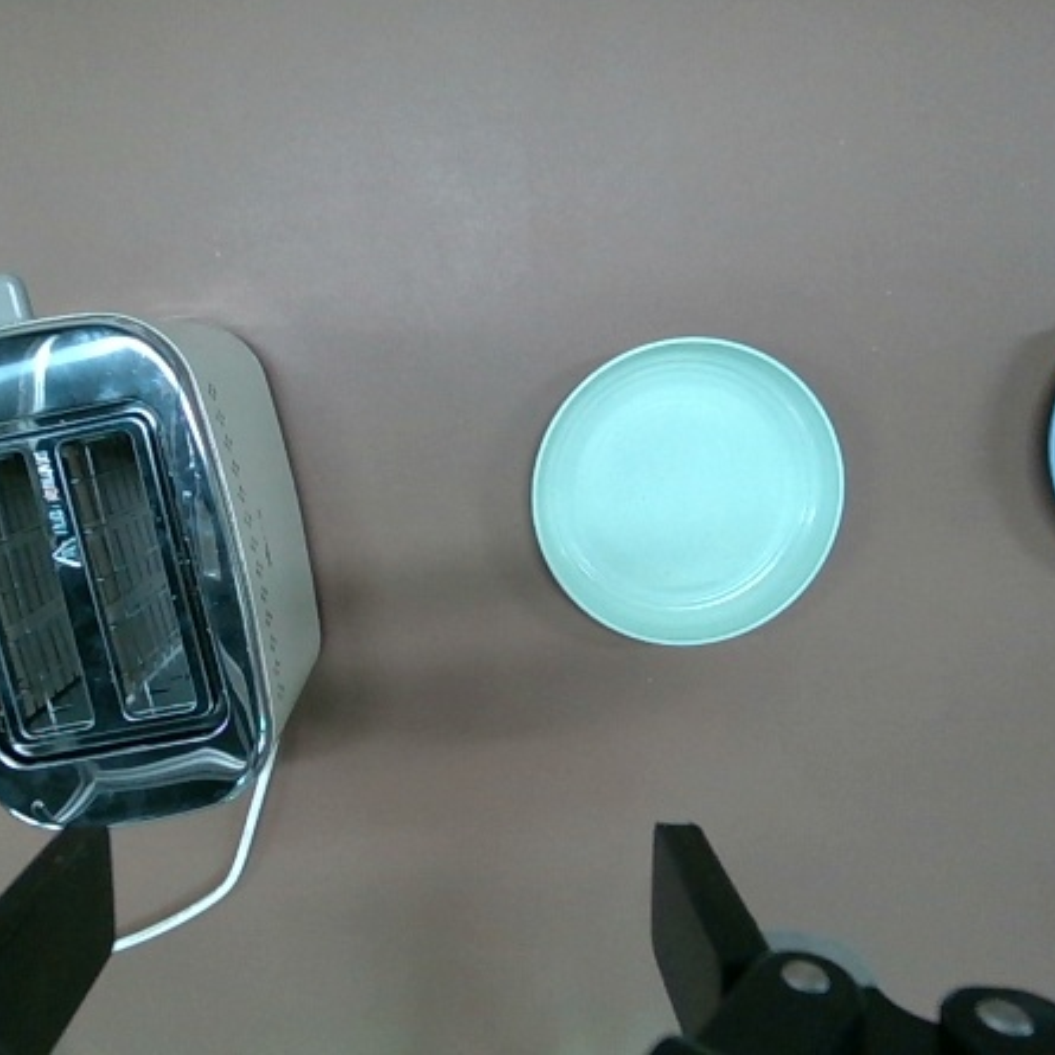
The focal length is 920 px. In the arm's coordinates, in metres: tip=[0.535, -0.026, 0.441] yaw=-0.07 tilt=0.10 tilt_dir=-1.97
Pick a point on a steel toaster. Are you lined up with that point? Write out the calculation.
Steel toaster: at (105, 570)
Where the gripper would land: (449, 468)
Error right in the picture ≈ -0.162 m
Error up in the picture ≈ -0.021 m
Picture right, in the arm's axes = (cos(yaw), sin(yaw)) = (cos(-0.07), sin(-0.07)) = (0.998, -0.070)
Picture up, in the arm's axes = (-sin(yaw), cos(yaw)) = (0.070, 0.998)
Move = error right × picture right + error up × picture up = -0.162 × (0.998, -0.070) + (-0.021) × (0.070, 0.998) = (-0.163, -0.010) m
Target = tip + move = (0.535, -0.026) + (-0.163, -0.010) = (0.372, -0.036) m
Length of the move = √((-0.163)² + (-0.010)²) = 0.163 m
Lined up (within 0.02 m)? 0.163 ≥ 0.02, so no
